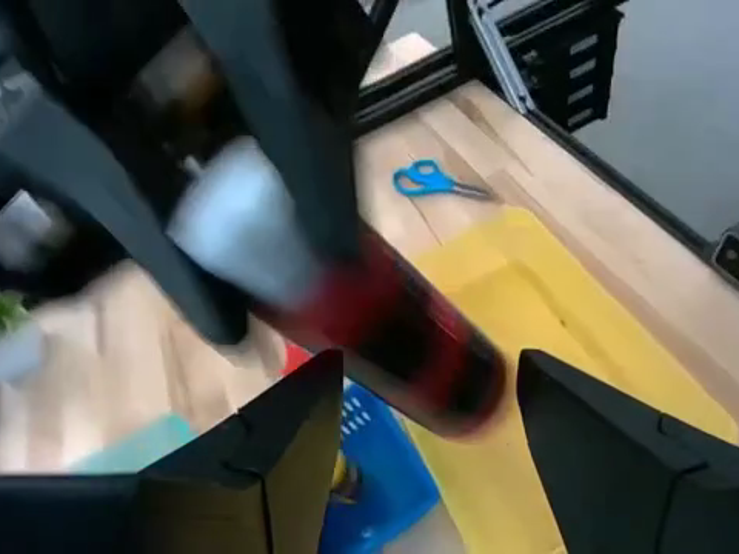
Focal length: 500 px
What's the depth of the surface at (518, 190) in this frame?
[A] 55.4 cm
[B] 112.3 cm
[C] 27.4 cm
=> A
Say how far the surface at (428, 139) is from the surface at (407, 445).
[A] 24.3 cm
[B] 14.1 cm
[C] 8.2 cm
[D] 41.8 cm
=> D
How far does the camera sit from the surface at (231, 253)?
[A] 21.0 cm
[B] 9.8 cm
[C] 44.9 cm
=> B
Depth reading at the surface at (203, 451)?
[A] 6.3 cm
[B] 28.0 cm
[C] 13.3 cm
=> A
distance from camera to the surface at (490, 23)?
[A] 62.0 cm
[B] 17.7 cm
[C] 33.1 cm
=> A
